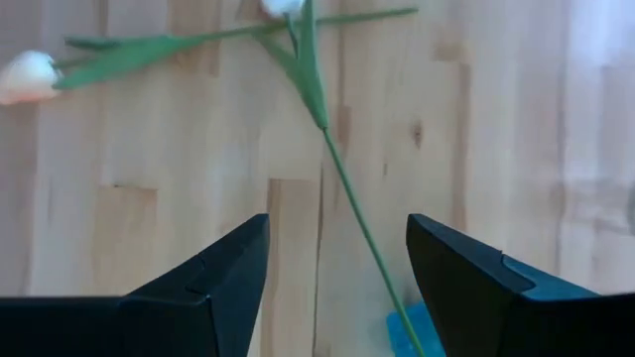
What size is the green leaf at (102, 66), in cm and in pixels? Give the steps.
Real size ≈ 10.1 cm
Edges: (56, 83), (182, 38)
Apparent size = sqrt((182 - 56)^2 + (83 - 38)^2) = 134 px
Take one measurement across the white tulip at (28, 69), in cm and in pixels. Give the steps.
Real size ≈ 3.6 cm
Edges: (26, 52), (32, 100)
Apparent size = sqrt((32 - 26)^2 + (100 - 52)^2) = 48 px
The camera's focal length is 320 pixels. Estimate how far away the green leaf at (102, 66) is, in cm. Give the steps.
Distance = focal length * real size / apparent size = 320 * 10.1 / 134 = 24.1 cm
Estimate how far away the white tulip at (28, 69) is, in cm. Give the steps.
Distance = focal length * real size / apparent size = 320 * 3.6 / 48 = 24.0 cm
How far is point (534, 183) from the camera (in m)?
0.297
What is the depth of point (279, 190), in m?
0.268
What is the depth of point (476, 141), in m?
0.289
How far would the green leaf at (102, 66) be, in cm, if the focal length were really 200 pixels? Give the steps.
Distance = focal length * real size / apparent size = 200 * 10.1 / 134 = 15.1 cm
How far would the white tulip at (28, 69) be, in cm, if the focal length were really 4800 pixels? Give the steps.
Distance = focal length * real size / apparent size = 4800 * 3.6 / 48 = 360.0 cm
